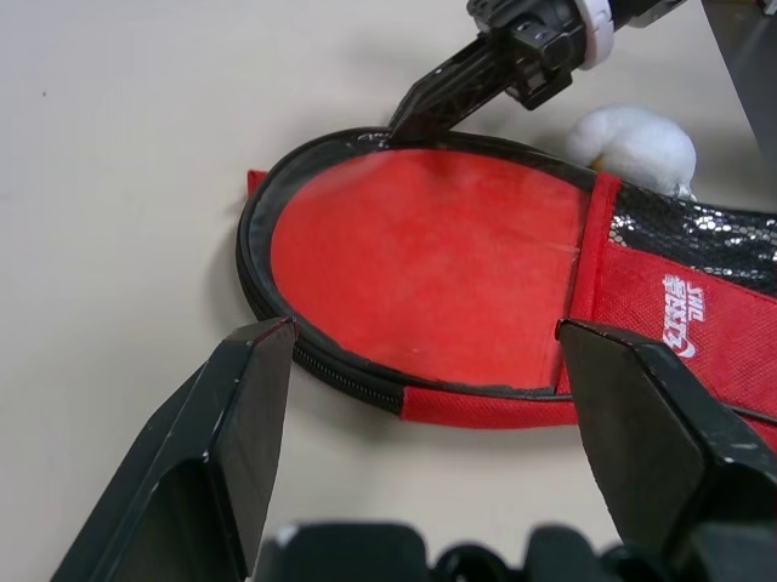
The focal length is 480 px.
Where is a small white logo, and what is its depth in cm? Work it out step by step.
Location: (684, 308)
Edges: (664, 317), (704, 317)
Size in pixels = 704 − 664 = 40 px
Physical size ≈ 1.8 cm
Distance = focal length × physical size / size in pixels = 480 × 1.8 / 40 = 21.6 cm
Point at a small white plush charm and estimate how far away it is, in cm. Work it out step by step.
Location: (629, 142)
Edges: (577, 124), (694, 166)
Size in pixels = √((694 − 577)² + (166 − 124)²) = 124 px
Physical size ≈ 6.5 cm
Distance = focal length × physical size / size in pixels = 480 × 6.5 / 124 = 25.2 cm
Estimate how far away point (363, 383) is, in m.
0.172
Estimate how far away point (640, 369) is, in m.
0.073
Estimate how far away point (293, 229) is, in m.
0.217
